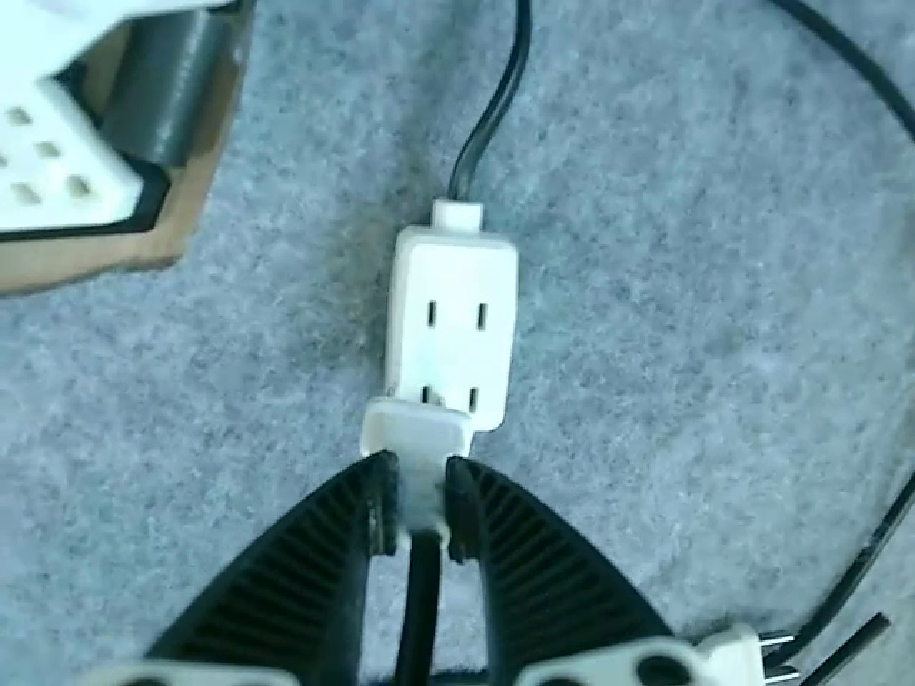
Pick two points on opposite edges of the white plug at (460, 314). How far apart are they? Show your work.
True size ≈ 2.9 cm
Edges: (390, 307), (515, 321)
Size in pixels = √((515 - 390)² + (321 - 307)²) = 126 px
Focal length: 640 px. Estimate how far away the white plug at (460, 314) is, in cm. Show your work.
Distance from the camera = focal length · true size / size in pixels = 640 · 2.9 / 126 = 14.7 cm
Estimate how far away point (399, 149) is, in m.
0.156
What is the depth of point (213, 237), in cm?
15.3
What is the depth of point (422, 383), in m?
0.150
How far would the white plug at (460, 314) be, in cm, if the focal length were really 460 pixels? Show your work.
Distance from the camera = focal length · true size / size in pixels = 460 · 2.9 / 126 = 10.6 cm
